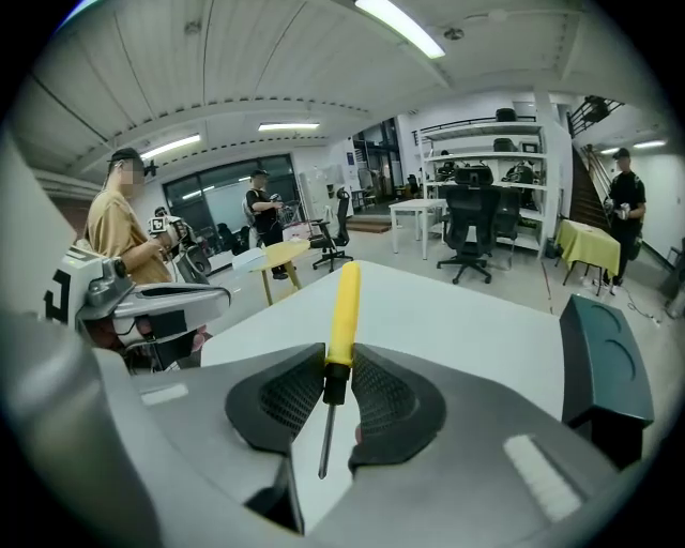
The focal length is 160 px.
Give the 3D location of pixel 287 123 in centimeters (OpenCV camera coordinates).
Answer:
(-97.6, -267.1, 231.7)

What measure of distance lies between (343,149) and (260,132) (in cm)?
297.5

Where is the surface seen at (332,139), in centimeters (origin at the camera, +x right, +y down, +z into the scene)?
(-24.8, -403.7, 429.8)

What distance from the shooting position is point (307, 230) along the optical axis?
413.2 centimetres

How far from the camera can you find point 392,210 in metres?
2.246

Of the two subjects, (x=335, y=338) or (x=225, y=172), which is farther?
(x=225, y=172)

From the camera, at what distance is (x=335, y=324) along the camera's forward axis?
0.111 metres

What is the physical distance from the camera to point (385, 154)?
549.3 cm

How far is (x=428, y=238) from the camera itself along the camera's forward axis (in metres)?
2.822

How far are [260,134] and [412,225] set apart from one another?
4.269 m

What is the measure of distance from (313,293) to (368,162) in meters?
6.491

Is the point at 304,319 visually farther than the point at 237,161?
No

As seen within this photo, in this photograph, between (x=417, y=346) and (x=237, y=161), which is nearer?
(x=417, y=346)

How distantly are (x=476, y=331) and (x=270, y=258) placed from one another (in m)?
1.221

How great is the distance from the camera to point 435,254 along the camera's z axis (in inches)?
88.22

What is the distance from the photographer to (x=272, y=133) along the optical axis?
3101 millimetres

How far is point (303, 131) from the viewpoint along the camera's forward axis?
345.0 cm

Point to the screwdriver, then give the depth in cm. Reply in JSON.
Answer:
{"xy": [343, 311], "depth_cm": 11.5}
